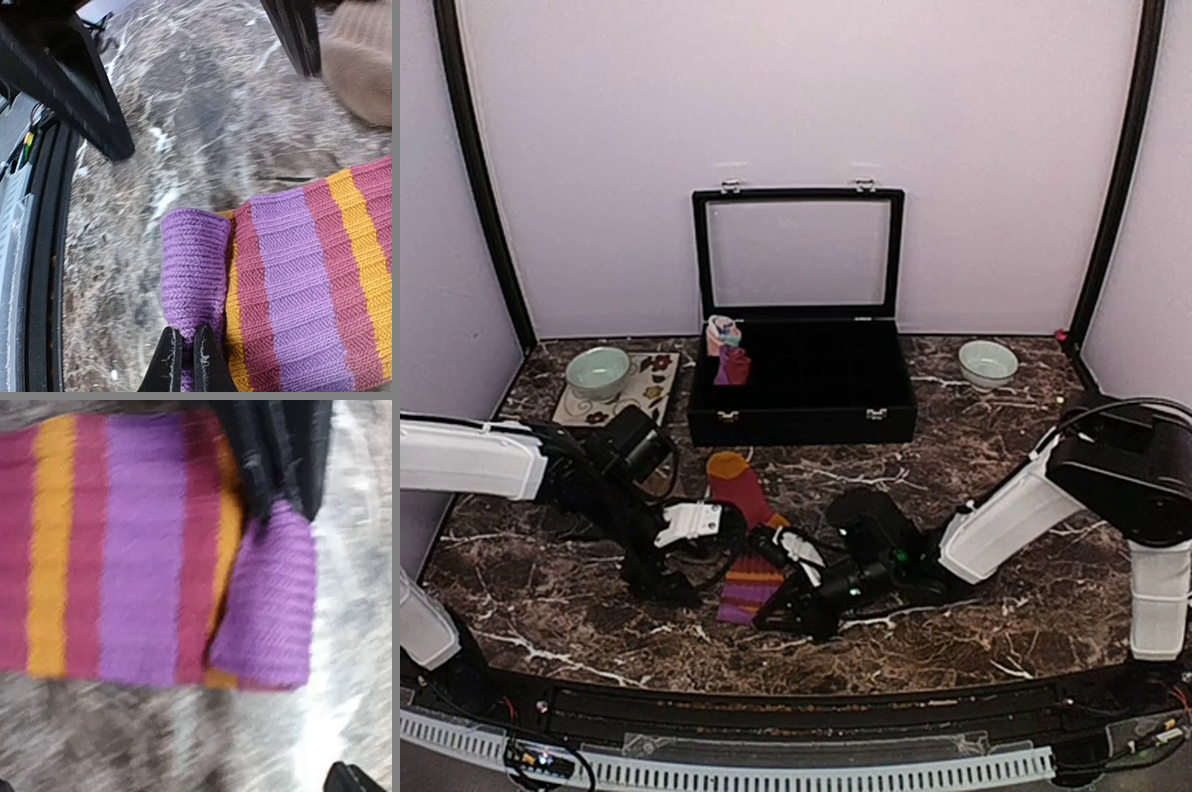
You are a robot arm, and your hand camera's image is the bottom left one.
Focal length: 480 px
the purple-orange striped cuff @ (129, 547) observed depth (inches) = 5.1
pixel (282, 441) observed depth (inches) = 4.2
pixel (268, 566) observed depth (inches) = 4.8
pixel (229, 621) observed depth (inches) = 5.0
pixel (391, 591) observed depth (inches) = 5.8
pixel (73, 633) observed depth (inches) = 5.2
